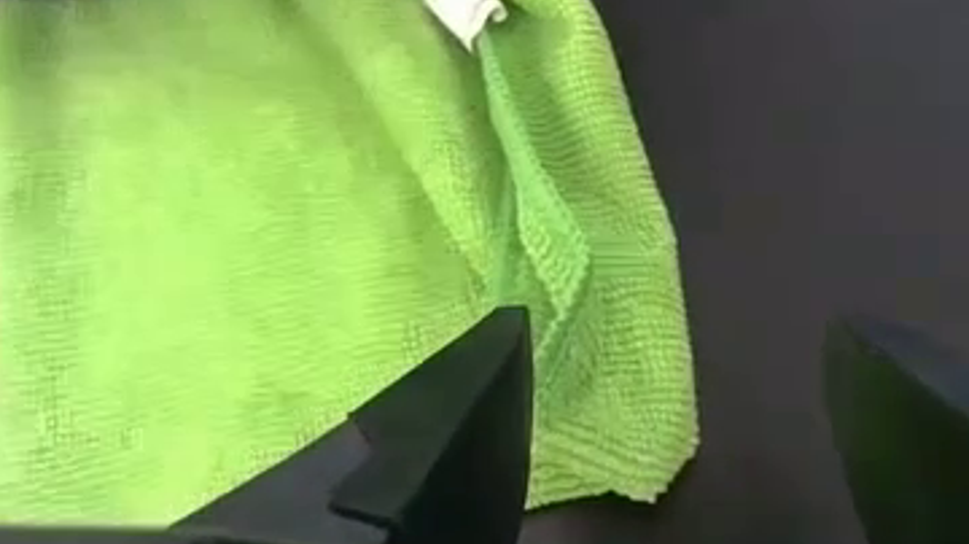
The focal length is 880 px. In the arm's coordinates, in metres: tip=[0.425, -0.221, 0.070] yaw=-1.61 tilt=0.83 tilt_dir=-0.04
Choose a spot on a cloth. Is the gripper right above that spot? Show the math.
Cloth: pixel (125, 216)
Where the gripper would land: (654, 464)
Gap right in the picture ≈ -0.115 m
Gap up in the picture ≈ 0.054 m
Picture right, in the arm's axes = (cos(yaw), sin(yaw)) = (cos(-1.61), sin(-1.61)) = (-0.039, -0.999)
Picture up, in the arm's axes = (-sin(yaw), cos(yaw)) = (0.999, -0.039)
Move = gap right * picture right + gap up * picture up = -0.115 * (-0.039, -0.999) + 0.054 * (0.999, -0.039) = (0.058, 0.113) m
Target = tip + move = (0.425, -0.221) + (0.058, 0.113) = (0.483, -0.108) m
Length of the move = sqrt(0.058^2 + 0.113^2) = 0.127 m
Lined up (within 0.02 m)? 0.127 >= 0.02, so no
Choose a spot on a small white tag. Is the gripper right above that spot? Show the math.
Small white tag: pixel (467, 4)
Where the gripper would land: (654, 464)
Gap right in the picture ≈ -0.041 m
Gap up in the picture ≈ 0.098 m
Picture right, in the arm's axes = (cos(yaw), sin(yaw)) = (cos(-1.61), sin(-1.61)) = (-0.039, -0.999)
Picture up, in the arm's axes = (-sin(yaw), cos(yaw)) = (0.999, -0.039)
Move = gap right * picture right + gap up * picture up = -0.041 * (-0.039, -0.999) + 0.098 * (0.999, -0.039) = (0.100, 0.037) m
Target = tip + move = (0.425, -0.221) + (0.100, 0.037) = (0.525, -0.184) m
Length of the move = sqrt(0.100^2 + 0.037^2) = 0.107 m
Lined up (within 0.02 m)? 0.107 >= 0.02, so no
